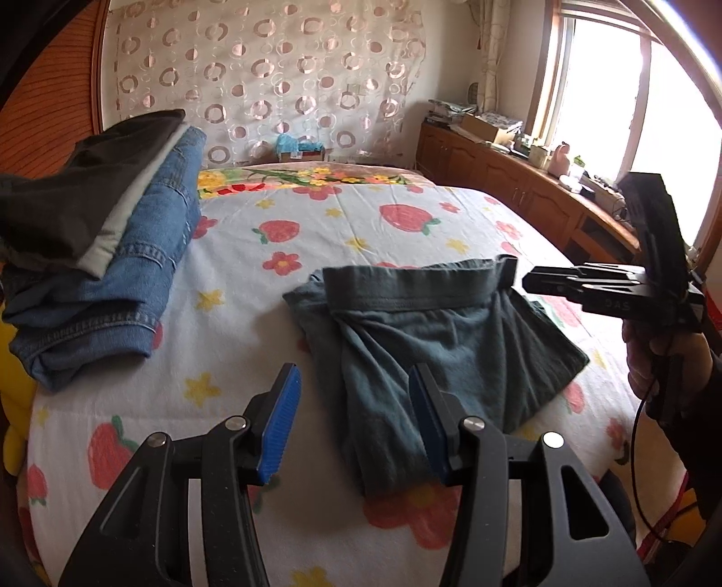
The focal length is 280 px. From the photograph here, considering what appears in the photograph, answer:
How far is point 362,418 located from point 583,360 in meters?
0.206

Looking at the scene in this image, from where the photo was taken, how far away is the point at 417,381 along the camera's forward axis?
10.2cm

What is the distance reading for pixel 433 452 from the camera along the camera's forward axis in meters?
0.074

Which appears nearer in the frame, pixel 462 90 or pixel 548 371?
pixel 548 371

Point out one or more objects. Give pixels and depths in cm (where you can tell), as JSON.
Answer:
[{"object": "sheer curtain", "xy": [280, 77], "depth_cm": 136.7}, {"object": "bed", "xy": [370, 235], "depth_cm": 30.6}, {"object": "bright window", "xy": [600, 95]}]

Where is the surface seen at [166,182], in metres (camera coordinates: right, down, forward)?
(-0.160, -0.104, 0.182)

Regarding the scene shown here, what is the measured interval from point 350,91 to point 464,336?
208.3 centimetres

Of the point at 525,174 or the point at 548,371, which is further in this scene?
the point at 525,174

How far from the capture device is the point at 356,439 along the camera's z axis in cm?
13.3

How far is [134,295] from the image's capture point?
0.458ft

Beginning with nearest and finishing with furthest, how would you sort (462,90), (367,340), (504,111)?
(367,340), (504,111), (462,90)

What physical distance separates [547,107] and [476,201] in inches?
72.92

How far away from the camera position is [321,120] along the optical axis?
1696 millimetres

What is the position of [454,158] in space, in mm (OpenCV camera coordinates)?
(714, -1052, 1721)

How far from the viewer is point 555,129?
129.5 cm

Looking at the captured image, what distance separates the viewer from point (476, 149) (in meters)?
1.505

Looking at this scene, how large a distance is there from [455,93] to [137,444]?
2642 mm

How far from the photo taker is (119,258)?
135 mm
